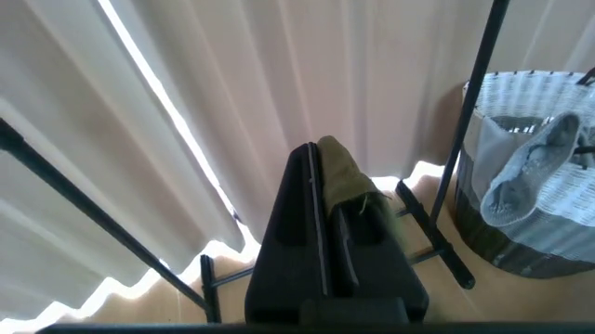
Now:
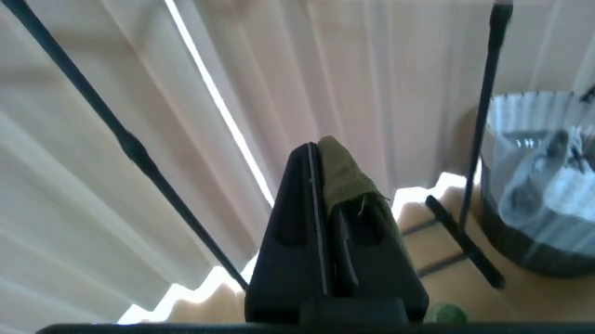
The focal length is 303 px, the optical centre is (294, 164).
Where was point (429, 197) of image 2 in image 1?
[400, 184]
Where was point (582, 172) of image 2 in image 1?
[584, 167]
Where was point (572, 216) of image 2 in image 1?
[560, 217]
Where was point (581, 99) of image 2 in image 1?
[579, 82]
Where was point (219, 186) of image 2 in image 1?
[151, 166]
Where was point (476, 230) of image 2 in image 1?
[448, 225]
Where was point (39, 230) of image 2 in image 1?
out of view
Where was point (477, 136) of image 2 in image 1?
[463, 121]
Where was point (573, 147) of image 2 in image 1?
[580, 136]
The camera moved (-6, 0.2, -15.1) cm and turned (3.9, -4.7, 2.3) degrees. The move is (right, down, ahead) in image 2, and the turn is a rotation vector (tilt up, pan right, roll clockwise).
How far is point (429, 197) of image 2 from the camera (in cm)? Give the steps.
In image 1: (400, 184)
Lens distortion: small
Corrected for the turn = (400, 184) rotated by (-3.9, 4.7, -2.3) degrees = (431, 201)
Shift in y = 201 − 197 = 4 px, too small to triangulate
Depth by eye ≈ 117.5 cm
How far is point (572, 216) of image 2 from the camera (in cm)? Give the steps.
In image 1: (560, 217)
Lens distortion: small
Corrected for the turn = (560, 217) rotated by (-3.9, 4.7, -2.3) degrees = (614, 231)
Shift in x = 614 − 572 = 42 px
Pixels from centre = 614 − 294 = 320 px
Depth = (focal length × move right − pixels from centre × move ahead) / shift = (303 × (-6) − 320 × (-15.1)) / 42 = (-1818 − (-4832)) / 42 = 3014 / 42 = 71.8 cm
